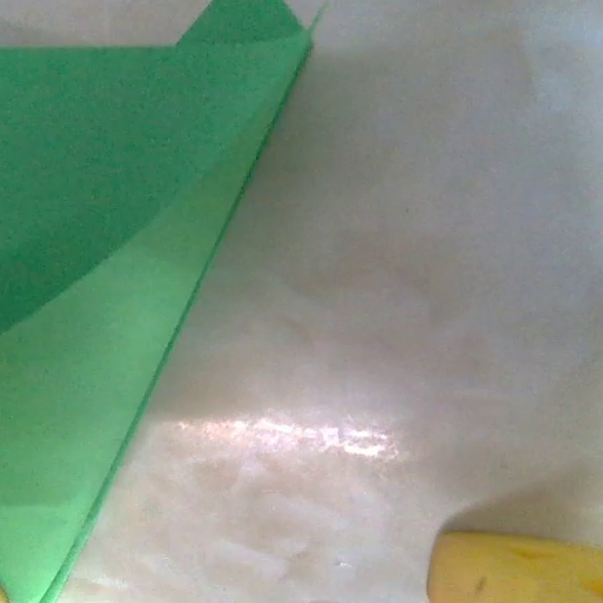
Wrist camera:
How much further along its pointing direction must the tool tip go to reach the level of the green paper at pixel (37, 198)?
19 millimeters
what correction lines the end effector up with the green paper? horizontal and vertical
left by 30 millimeters, up by 54 millimeters
